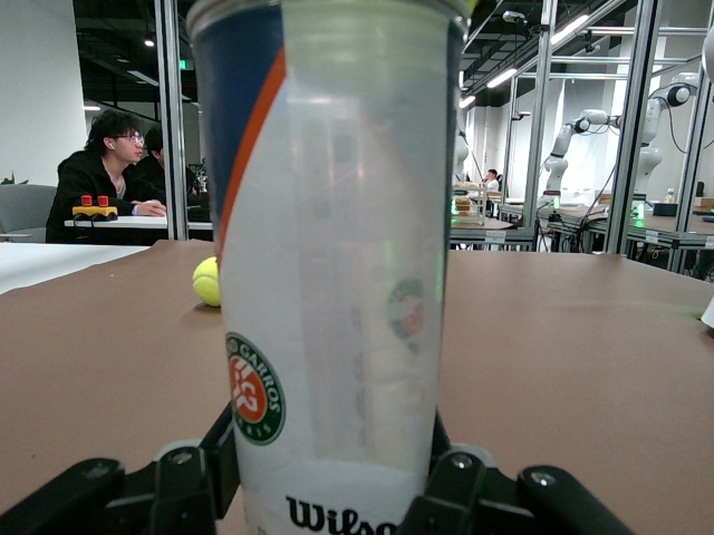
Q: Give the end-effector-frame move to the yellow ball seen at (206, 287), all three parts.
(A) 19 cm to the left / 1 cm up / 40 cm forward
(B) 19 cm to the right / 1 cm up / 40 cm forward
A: (A) 19 cm to the left / 1 cm up / 40 cm forward
